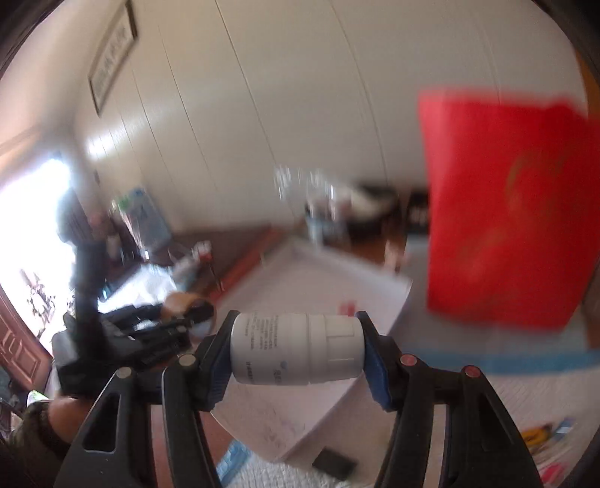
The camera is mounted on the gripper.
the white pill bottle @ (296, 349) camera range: 87 mm
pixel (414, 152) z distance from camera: 554 mm
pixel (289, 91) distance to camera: 605 mm
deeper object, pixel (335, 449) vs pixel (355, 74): pixel (355, 74)
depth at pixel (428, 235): 417 mm
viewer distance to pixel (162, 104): 848 mm
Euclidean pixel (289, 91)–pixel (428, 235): 590 mm
